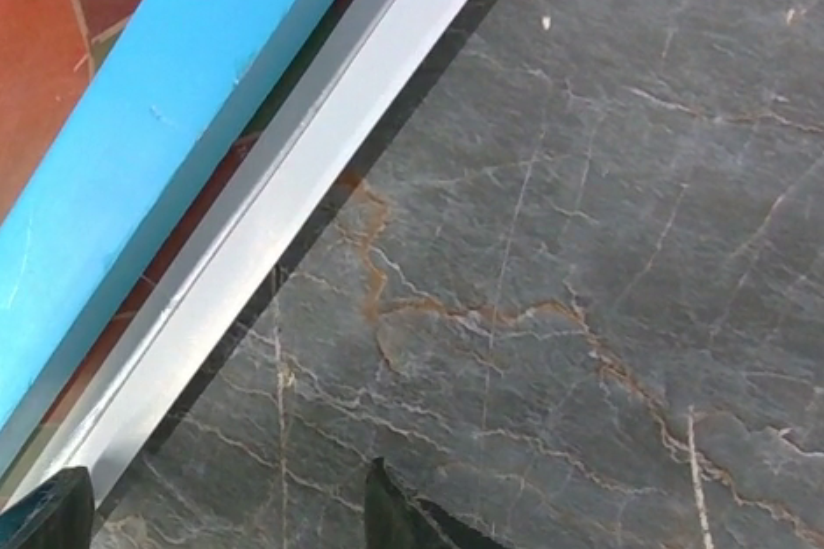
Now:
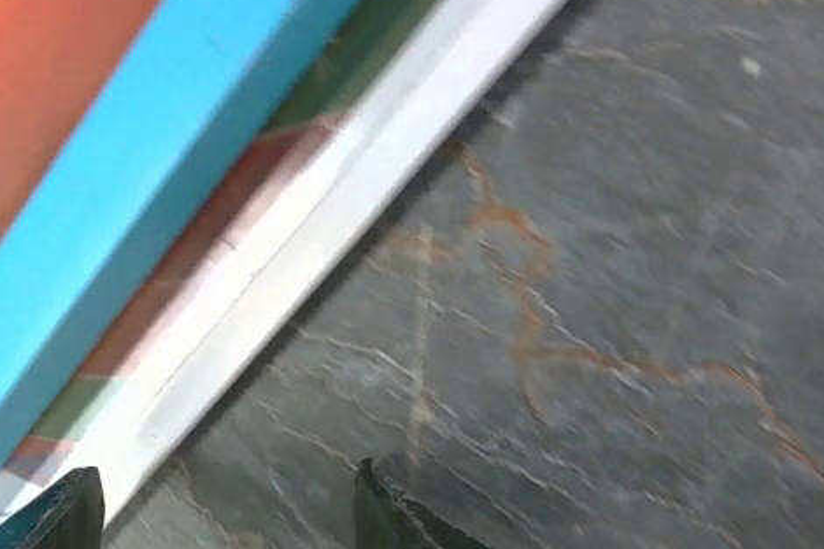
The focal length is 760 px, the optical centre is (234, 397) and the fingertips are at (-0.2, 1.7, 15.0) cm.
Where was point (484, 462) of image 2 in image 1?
[350, 418]
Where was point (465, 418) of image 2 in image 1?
[326, 378]
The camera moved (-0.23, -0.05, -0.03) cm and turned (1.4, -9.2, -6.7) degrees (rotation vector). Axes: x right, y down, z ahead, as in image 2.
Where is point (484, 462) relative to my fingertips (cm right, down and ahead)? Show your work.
Match in image 1: (350, 418)
Lens distortion: small
Without the rotation = (350, 418) rotated by (-1.4, 9.2, 6.7) degrees = (475, 459)
Disparity in x = 475 - 484 = -9 px, too small to triangulate
Estimated depth: about 14.6 cm
Right of the camera = (x - centre x) * depth / focal length = (484 - 234) * 14.6 / 760 = 4.8 cm
Down from the camera = (y - centre y) * depth / focal length = (462 - 397) * 14.6 / 760 = 1.2 cm
From the fingertips = (right, down, depth) - fingertips = (4.8, 1.2, 14.6) - (-0.2, 1.7, 15.0) = (5.0, -0.5, -0.4) cm
Between the fingers? maybe
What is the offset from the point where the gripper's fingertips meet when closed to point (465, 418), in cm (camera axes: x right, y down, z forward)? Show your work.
Match in image 1: (326, 378)
Lens distortion: small, but the shift is too small to rely on once the turn is undone
Estimated depth: about 14.6 cm
Right of the camera = (x - centre x) * depth / focal length = (465 - 234) * 14.6 / 760 = 4.4 cm
Down from the camera = (y - centre y) * depth / focal length = (418 - 397) * 14.6 / 760 = 0.4 cm
From the fingertips = (right, down, depth) - fingertips = (4.4, 0.4, 14.6) - (-0.2, 1.7, 15.0) = (4.6, -1.3, -0.4) cm
Between the fingers? maybe
